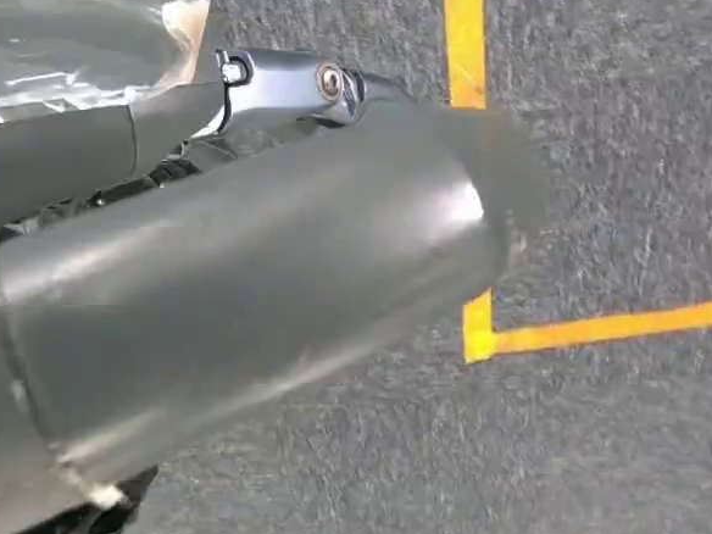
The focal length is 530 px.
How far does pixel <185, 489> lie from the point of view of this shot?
The depth is 0.853 m.

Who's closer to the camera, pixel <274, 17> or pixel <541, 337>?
I'd say pixel <274, 17>.

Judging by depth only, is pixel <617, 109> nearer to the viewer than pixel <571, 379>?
yes

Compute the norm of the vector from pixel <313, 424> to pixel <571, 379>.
Best guess: 0.374 m.

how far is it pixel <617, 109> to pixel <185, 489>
It's about 0.817 m.

